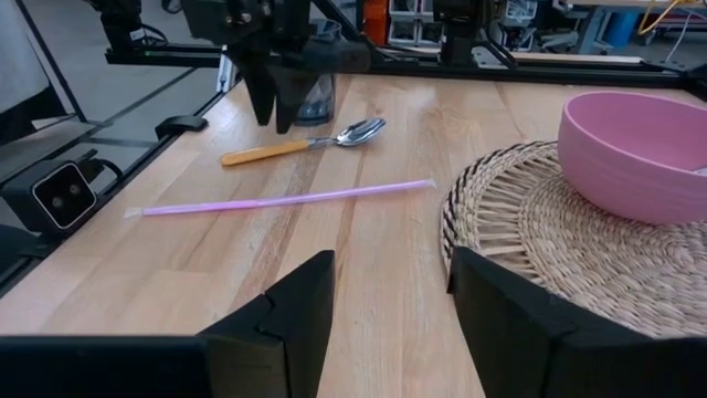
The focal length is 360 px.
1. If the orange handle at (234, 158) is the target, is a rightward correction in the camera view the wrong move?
Yes
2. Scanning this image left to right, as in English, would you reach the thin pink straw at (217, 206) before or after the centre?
Before
